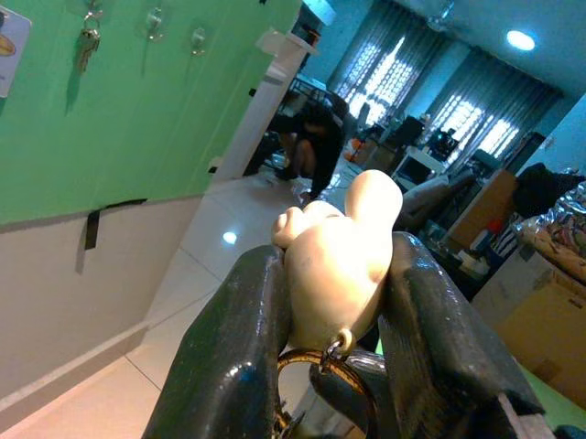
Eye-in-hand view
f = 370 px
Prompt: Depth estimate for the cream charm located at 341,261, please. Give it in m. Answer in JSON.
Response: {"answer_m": 0.080}

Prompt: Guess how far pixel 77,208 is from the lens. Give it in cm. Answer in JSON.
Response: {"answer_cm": 56.0}

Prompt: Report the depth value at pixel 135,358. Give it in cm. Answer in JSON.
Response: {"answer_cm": 96.1}

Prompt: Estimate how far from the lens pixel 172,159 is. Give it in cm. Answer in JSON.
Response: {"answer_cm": 68.9}

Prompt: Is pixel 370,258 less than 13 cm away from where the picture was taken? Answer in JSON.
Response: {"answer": true}

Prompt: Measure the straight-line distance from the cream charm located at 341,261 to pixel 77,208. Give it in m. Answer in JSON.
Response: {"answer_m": 0.589}

